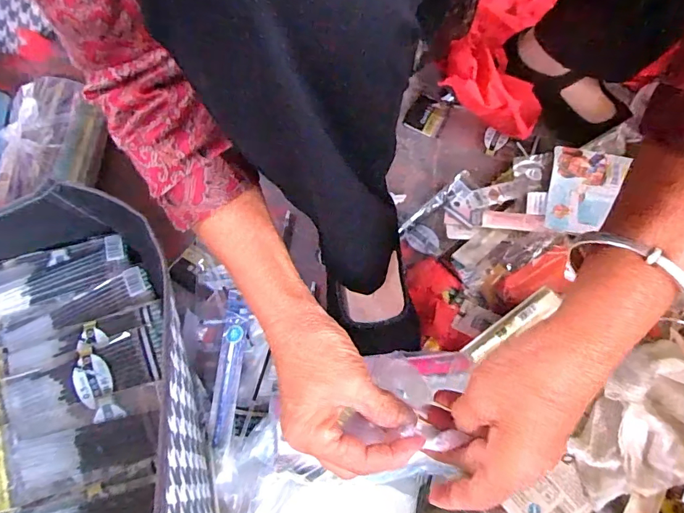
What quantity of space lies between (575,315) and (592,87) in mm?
427

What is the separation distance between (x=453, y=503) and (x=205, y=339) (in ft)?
0.972

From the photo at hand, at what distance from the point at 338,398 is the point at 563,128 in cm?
49.2

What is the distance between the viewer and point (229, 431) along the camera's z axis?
0.404 m

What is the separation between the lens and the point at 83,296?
40.9 centimetres

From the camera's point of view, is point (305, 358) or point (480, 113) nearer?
point (305, 358)

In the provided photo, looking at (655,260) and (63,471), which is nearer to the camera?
(655,260)

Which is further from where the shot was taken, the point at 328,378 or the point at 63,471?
the point at 63,471

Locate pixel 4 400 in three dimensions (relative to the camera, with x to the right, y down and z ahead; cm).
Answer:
(-28.2, 12.1, 36.0)

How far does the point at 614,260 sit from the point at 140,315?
0.370 metres

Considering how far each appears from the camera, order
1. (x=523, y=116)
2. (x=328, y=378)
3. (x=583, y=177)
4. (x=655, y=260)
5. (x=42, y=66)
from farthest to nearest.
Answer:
(x=42, y=66)
(x=523, y=116)
(x=583, y=177)
(x=328, y=378)
(x=655, y=260)

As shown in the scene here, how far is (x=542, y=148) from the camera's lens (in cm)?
57.4

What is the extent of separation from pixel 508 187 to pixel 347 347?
13.95 inches

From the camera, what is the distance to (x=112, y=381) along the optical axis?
1.217 feet

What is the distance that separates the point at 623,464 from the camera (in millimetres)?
347

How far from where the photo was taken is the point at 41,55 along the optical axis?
2.029 feet

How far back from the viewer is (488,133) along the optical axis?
563mm

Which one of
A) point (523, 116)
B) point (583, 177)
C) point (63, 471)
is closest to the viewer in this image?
point (63, 471)

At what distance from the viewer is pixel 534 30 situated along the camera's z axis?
522mm

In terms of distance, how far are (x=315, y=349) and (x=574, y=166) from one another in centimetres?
39.3

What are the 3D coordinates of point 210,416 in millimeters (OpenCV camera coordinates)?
(-123, 150, 404)

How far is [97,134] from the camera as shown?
0.520 m

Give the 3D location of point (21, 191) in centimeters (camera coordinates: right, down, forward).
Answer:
(-34.1, -6.9, 46.0)
